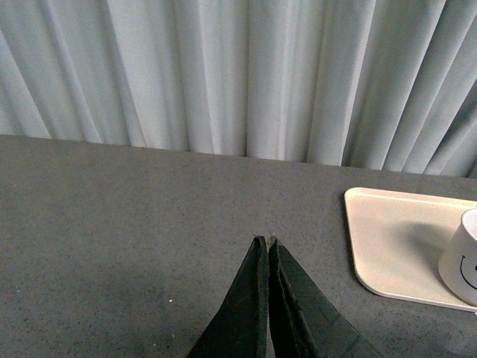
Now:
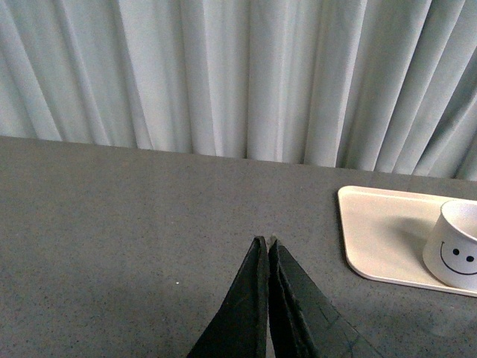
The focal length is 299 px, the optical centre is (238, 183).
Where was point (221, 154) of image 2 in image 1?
[220, 151]
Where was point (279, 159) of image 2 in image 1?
[281, 157]
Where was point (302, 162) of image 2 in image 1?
[305, 160]
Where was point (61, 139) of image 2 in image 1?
[50, 136]
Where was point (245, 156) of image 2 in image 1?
[245, 155]
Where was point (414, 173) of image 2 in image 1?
[425, 172]
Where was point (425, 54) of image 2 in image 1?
[442, 44]
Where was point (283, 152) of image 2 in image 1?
[285, 150]
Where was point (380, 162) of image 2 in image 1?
[389, 160]
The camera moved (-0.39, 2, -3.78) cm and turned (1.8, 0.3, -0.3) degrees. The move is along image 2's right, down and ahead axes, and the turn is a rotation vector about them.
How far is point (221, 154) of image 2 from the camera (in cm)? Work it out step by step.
In image 1: (220, 151)
Lens distortion: small
Without the rotation = (220, 151) rotated by (-1.8, -0.3, 0.3) degrees = (219, 160)
Parallax in y = 160 − 154 = 6 px, too small to triangulate
Depth ≈ 71.5 cm
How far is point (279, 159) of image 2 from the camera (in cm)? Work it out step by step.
In image 1: (281, 157)
Lens distortion: small
Without the rotation = (281, 157) rotated by (-1.8, -0.3, 0.3) degrees = (279, 167)
Parallax in y = 167 − 159 = 8 px, too small to triangulate
Depth ≈ 69.6 cm
